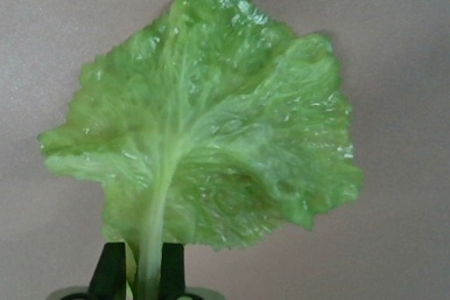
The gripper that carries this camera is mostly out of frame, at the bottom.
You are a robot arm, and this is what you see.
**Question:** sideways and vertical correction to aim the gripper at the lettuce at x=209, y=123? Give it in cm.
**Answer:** right by 2, up by 6

